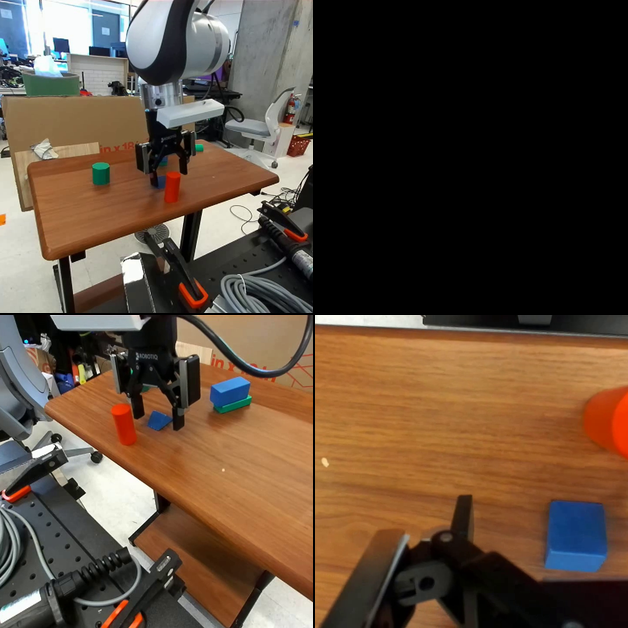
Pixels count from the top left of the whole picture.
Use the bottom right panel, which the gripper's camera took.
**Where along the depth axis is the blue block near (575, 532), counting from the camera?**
I'd say 164 mm.

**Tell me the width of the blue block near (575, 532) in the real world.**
It's about 30 mm across.

